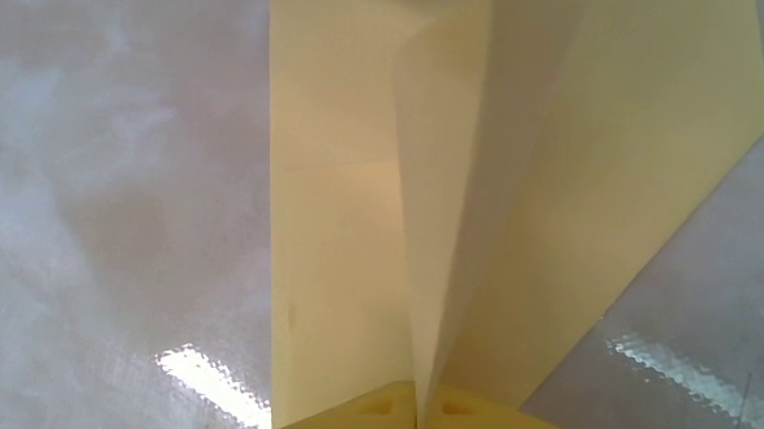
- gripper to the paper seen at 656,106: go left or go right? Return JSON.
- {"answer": "right"}
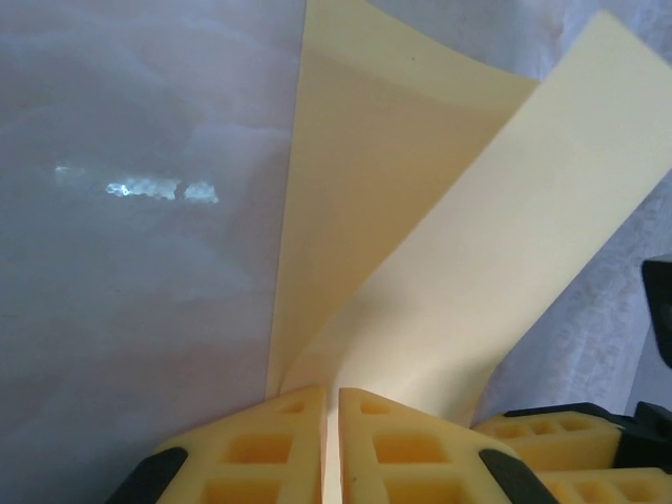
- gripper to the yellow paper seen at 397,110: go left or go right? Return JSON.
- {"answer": "right"}
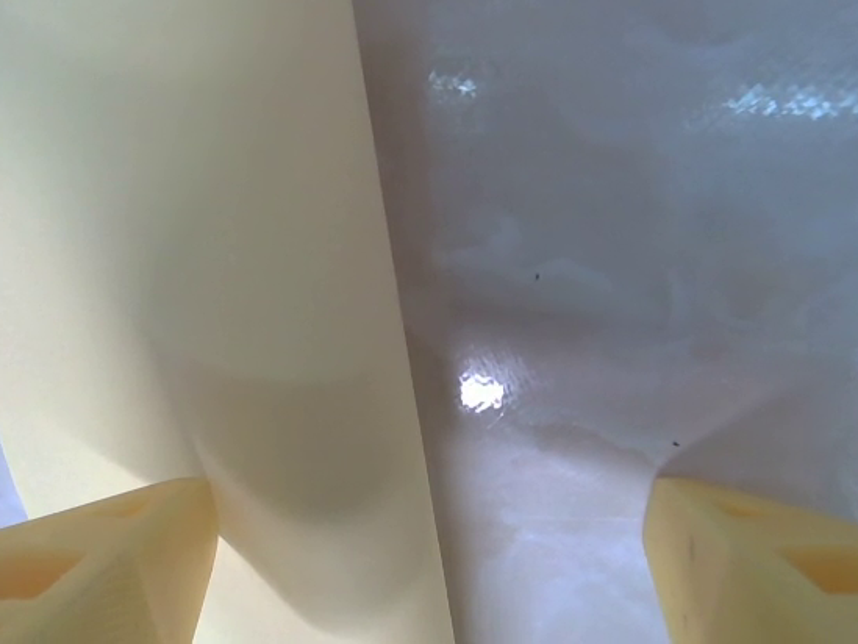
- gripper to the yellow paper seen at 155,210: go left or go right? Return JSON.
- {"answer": "left"}
